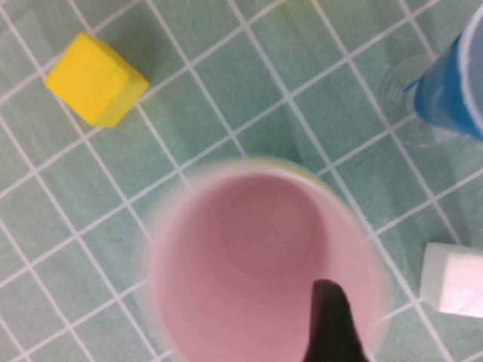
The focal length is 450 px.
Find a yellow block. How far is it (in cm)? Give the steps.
Location: (91, 78)
Edge pixels: (64, 54), (128, 110)
Span in pixels = √((128 − 64)² + (110 − 54)²) = 85 px
Physical span ≈ 4.8 cm
Distance from the camera = focal length × physical span ÷ span in pixels = 450 × 4.8 ÷ 85 = 25.4 cm
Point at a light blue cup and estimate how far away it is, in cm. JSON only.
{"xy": [448, 96], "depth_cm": 17.5}
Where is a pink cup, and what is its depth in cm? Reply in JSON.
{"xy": [245, 240], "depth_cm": 28.2}
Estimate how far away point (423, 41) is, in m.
0.270
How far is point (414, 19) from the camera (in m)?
0.269
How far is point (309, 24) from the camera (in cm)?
27.4
